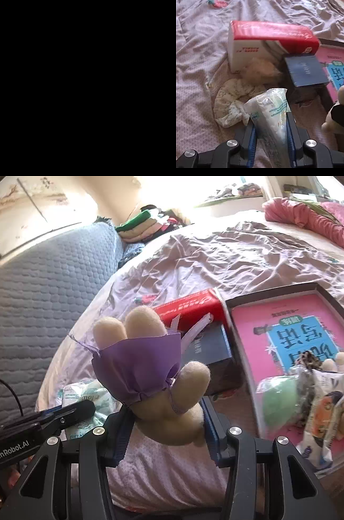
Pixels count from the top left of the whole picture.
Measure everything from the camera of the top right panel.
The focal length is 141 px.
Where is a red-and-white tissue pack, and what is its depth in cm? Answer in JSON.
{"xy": [271, 41], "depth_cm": 23.9}
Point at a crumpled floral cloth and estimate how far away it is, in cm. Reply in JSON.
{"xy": [232, 99], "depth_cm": 22.7}
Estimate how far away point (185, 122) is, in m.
0.19
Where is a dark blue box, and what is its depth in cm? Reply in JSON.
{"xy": [306, 71], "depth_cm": 25.1}
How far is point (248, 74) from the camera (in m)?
0.24
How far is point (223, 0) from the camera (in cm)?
40.5
